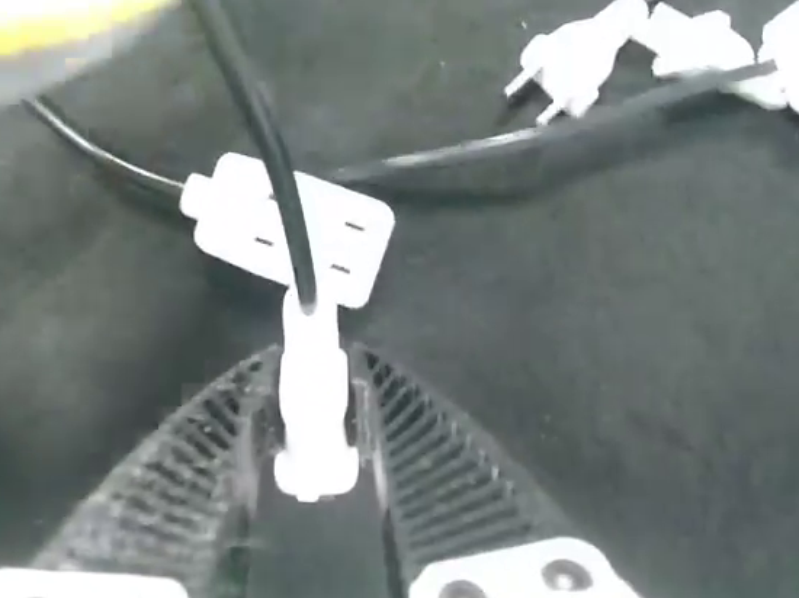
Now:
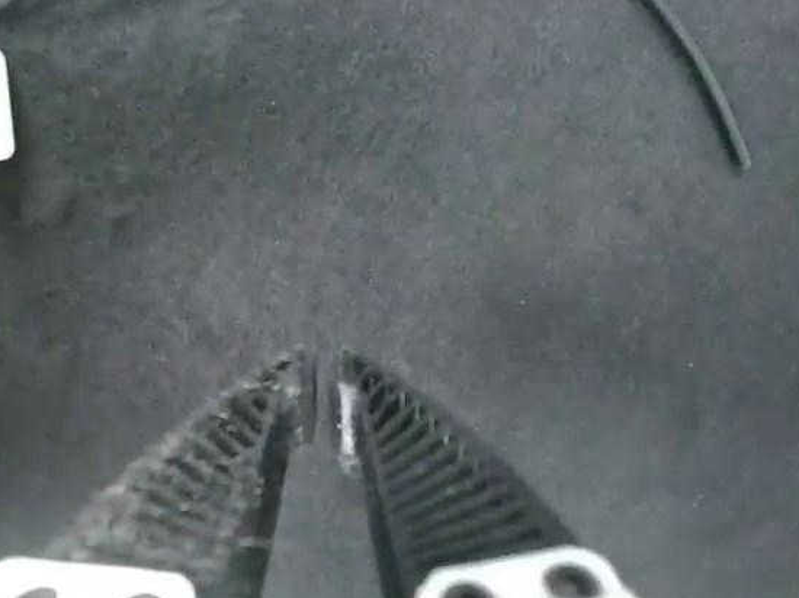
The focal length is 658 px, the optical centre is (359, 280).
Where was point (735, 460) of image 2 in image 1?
out of view
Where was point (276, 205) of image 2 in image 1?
[539, 398]
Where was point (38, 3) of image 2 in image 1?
[393, 181]
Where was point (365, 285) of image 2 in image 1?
[602, 496]
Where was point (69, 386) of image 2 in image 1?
[294, 521]
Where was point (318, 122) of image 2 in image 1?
[596, 336]
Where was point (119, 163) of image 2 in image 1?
[414, 324]
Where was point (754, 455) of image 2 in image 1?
out of view
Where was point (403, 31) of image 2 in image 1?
[686, 280]
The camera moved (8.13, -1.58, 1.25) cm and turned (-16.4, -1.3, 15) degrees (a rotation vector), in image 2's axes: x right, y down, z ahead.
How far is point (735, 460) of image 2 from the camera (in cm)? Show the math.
In image 1: out of view, so can't triangulate
Depth by eye ~ 20.4 cm
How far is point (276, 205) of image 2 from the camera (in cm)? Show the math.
In image 1: (539, 398)
Lens distortion: small
Without the rotation = (539, 398) rotated by (16.4, 1.3, -15) degrees = (555, 157)
Shift in x = 555 - 276 = 279 px
Pixels from centre = 555 - 359 = 196 px
Depth = (focal length * move right - pixels from centre * move ahead) / shift = (658 * 8.13 - 196 * 1.25) / 279 = (5349.54 - 245) / 279 = 5104.54 / 279 = 18.3 cm
